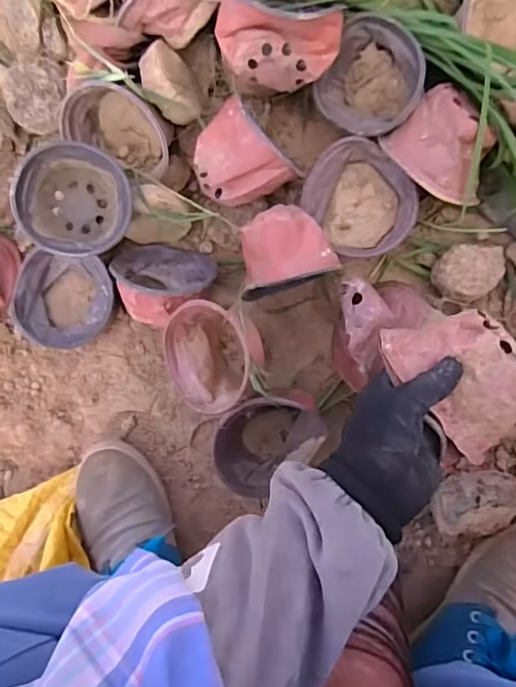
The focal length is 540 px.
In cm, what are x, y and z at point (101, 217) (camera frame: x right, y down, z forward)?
(-16.3, -13.1, 55.7)

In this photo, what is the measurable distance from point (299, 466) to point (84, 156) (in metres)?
0.346

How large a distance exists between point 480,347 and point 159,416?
1.115ft

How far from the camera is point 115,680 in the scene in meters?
0.265

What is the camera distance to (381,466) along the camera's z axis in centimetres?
32.8

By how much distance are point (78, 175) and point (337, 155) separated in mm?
260

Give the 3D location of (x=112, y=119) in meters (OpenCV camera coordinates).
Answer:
(-0.149, -0.229, 0.547)

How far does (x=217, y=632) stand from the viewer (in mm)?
278

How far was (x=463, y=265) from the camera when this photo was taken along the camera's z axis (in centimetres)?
50.0

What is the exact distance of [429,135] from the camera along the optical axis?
461 millimetres

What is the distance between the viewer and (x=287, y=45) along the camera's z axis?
17.81 inches

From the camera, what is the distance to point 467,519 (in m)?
0.478

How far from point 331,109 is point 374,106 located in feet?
0.140

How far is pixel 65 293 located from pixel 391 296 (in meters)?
0.336

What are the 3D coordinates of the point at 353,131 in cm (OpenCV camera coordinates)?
(8.8, -19.6, 49.5)

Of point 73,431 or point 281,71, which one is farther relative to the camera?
point 73,431

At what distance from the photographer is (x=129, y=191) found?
49.8cm

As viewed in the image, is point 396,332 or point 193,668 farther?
point 396,332

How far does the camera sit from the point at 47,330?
544 millimetres

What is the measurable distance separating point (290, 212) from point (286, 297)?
101 millimetres

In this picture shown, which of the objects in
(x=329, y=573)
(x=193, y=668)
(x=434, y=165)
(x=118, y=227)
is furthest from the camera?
(x=118, y=227)

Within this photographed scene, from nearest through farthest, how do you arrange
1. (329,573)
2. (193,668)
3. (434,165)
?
1. (193,668)
2. (329,573)
3. (434,165)
